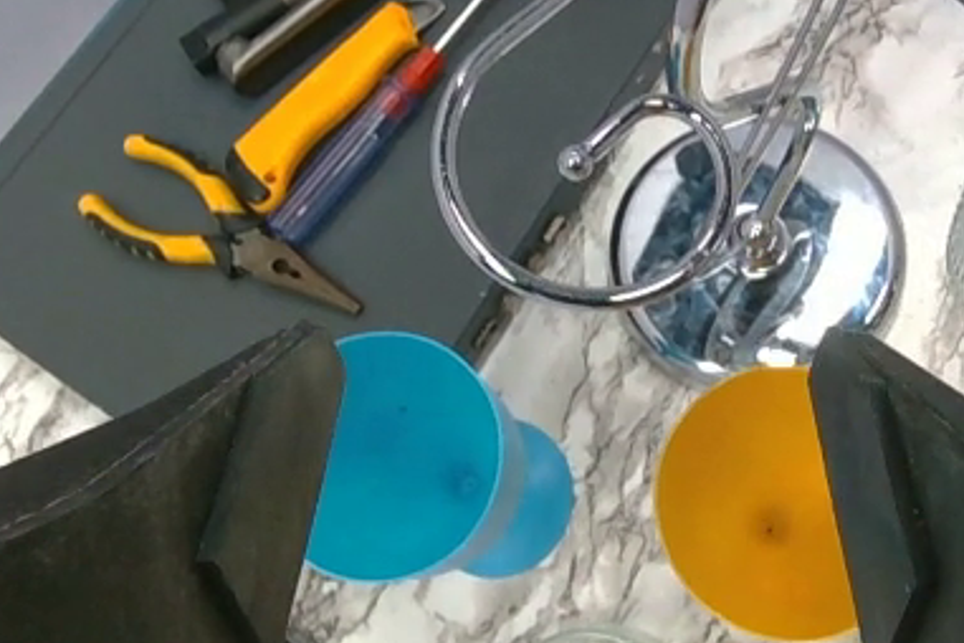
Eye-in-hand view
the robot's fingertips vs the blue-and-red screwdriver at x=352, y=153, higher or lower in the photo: lower
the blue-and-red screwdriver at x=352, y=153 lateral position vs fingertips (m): 0.124 left
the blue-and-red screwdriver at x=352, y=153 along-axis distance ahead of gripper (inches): 10.3
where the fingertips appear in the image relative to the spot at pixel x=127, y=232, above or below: below
